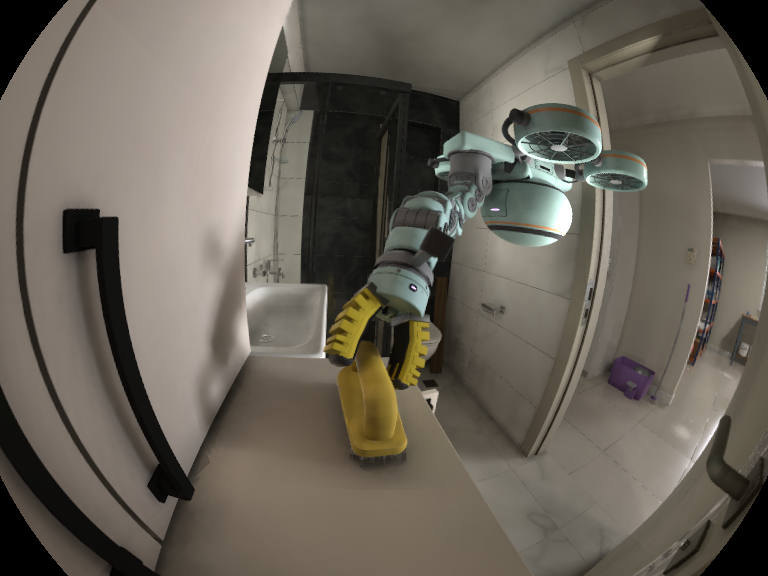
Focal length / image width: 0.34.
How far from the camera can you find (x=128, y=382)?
73mm

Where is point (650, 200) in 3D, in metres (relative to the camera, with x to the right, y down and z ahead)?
(2.535, -0.832, 1.397)

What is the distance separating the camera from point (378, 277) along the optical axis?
0.861ft

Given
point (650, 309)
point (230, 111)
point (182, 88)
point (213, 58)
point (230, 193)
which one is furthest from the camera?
point (650, 309)

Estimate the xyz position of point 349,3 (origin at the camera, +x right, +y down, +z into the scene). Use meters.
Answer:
(-0.188, -1.549, 0.771)

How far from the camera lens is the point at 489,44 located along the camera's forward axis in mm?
1006

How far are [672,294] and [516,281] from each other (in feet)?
5.877

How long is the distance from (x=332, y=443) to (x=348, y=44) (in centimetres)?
203.8

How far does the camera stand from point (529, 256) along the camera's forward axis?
123.7 cm

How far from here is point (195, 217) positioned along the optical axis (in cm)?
18.6

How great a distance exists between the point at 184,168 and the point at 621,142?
11.024 ft

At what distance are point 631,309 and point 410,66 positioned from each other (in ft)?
9.628

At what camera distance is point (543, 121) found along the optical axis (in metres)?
0.402

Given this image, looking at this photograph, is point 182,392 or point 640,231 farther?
point 640,231

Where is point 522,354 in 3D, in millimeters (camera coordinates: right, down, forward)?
(769, 369, 1257)

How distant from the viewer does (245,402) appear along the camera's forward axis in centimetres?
26.1

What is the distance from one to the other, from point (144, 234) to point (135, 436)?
5.17 inches

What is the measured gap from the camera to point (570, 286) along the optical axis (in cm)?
95.6

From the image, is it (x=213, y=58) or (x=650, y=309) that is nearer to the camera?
(x=213, y=58)

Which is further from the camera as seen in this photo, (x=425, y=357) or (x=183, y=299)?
(x=425, y=357)

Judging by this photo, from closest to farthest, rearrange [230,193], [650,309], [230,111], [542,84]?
1. [230,111]
2. [230,193]
3. [542,84]
4. [650,309]

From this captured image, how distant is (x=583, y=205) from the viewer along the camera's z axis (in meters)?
0.844

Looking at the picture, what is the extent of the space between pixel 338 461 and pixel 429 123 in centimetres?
232.6
